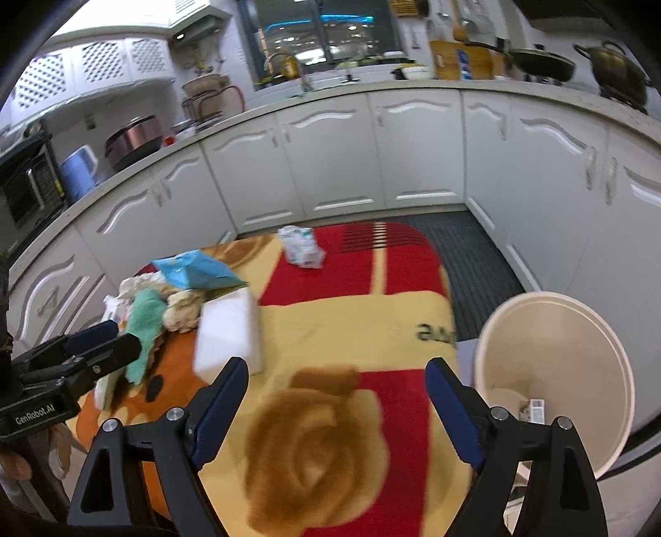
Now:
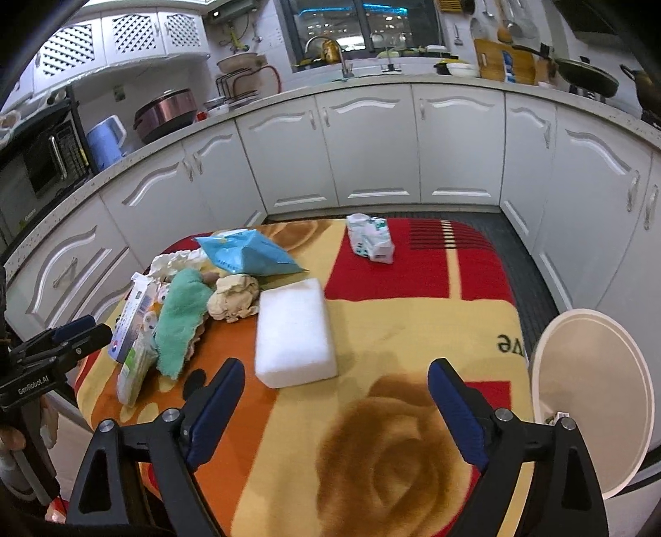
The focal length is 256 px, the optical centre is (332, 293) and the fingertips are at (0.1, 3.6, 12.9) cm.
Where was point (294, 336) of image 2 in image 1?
[224, 338]
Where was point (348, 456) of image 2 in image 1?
[271, 442]
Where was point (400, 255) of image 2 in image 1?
[330, 260]
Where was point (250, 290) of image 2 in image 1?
[196, 303]
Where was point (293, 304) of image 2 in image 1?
[226, 312]
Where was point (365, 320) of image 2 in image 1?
[291, 321]
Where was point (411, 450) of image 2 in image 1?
[326, 436]
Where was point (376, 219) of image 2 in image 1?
[303, 229]
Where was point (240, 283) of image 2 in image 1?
[186, 297]
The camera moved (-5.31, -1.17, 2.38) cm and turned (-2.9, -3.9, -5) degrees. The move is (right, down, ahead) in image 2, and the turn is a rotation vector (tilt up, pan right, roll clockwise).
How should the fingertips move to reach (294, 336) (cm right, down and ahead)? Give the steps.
In image 1: (224, 338)
Lens distortion: too large to triangulate
Estimated depth ≈ 18.7 cm
Right of the camera = (x − centre x) × depth ÷ focal length = (294 − 332) × 18.7 ÷ 256 = -2.8 cm
Down from the camera = (y − centre y) × depth ÷ focal length = (336 − 293) × 18.7 ÷ 256 = 3.1 cm
Offset = (right, down, depth) − fingertips = (-2.8, 3.1, 18.7) − (0.1, 3.6, 12.9) = (-2.9, -0.5, 5.8) cm
Between the fingers? no
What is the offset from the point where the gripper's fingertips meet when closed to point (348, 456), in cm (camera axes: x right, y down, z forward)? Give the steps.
In image 1: (271, 442)
Lens distortion: too large to triangulate
Estimated depth ≈ 14.3 cm
Right of the camera ≈ 1.1 cm
Down from the camera ≈ 10.7 cm
Offset = (right, down, depth) − fingertips = (1.1, 10.7, 14.3) − (0.1, 3.6, 12.9) = (1.0, 7.1, 1.4) cm
Between the fingers? no
